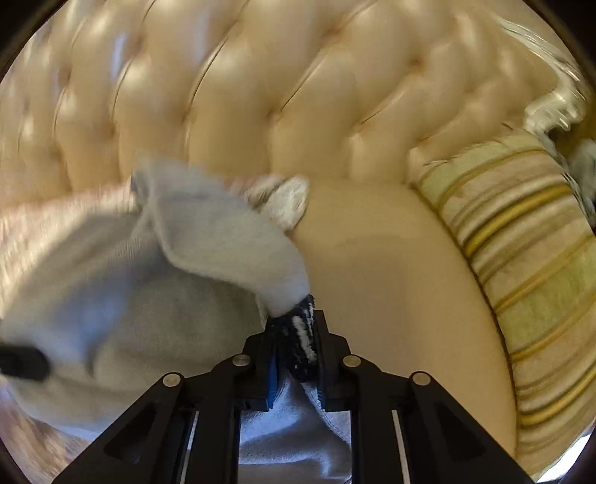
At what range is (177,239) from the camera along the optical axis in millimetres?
113

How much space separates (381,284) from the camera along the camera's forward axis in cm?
21.7

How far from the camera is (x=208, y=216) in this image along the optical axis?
0.430 feet

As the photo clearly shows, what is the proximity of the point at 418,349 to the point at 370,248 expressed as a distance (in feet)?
0.396

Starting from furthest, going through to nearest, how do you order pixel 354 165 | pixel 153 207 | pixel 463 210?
pixel 354 165 → pixel 463 210 → pixel 153 207

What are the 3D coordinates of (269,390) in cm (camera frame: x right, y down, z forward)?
(-0.9, 4.7, 7.0)

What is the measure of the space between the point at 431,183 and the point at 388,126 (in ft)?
0.405

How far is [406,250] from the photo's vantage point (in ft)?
0.838

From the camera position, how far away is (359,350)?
0.174 metres

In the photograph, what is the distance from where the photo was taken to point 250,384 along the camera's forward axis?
2.78 inches

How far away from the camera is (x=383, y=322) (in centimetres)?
19.3

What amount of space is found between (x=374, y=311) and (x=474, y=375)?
148 millimetres

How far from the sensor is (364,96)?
28.3 centimetres

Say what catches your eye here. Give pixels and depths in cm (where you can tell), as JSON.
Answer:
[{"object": "striped cushion", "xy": [522, 261]}, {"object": "tufted backrest", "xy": [261, 93], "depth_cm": 26.7}]

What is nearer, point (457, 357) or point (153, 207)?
point (153, 207)

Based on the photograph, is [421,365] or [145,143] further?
[145,143]

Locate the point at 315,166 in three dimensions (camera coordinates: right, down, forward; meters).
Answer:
(0.037, -0.160, 0.382)

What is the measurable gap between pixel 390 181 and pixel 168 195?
0.389 meters
